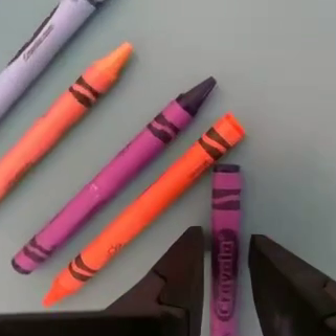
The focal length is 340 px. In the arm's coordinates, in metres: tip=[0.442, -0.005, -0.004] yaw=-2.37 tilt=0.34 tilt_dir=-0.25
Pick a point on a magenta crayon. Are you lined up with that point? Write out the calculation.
Magenta crayon: pixel (225, 226)
Going straight down, the gripper lands at: (239, 248)
Error right in the image ≈ -0.004 m
Error up in the image ≈ 0.009 m
Image right, in the arm's axes = (cos(yaw), sin(yaw)) = (cos(-2.37), sin(-2.37)) = (-0.717, -0.697)
Image up, in the arm's axes = (-sin(yaw), cos(yaw)) = (0.697, -0.717)
Move = error right × image right + error up × image up = -0.004 × (-0.717, -0.697) + 0.009 × (0.697, -0.717) = (0.009, -0.004) m
Target = tip + move = (0.442, -0.005) + (0.009, -0.004) = (0.451, -0.009) m
Distance to move = √(0.009² + (-0.004)²) = 0.010 m
Lined up (within 0.02 m)? 0.010 < 0.02, so yes
